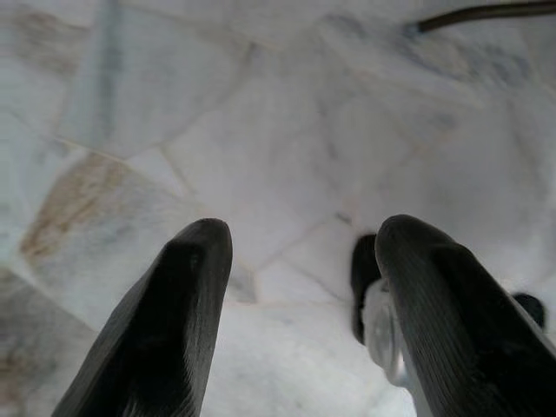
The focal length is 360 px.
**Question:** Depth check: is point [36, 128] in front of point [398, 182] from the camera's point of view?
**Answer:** Nope.

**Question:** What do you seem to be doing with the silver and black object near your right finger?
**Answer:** possibly reaching to grasp it

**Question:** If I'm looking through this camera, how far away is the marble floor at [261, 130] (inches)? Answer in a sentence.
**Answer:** I'd estimate 27.4 inches.

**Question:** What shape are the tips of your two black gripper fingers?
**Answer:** rounded

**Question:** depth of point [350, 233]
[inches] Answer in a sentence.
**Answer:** That's 26.3 inches.

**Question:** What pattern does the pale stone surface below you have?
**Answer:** irregular patches with veins

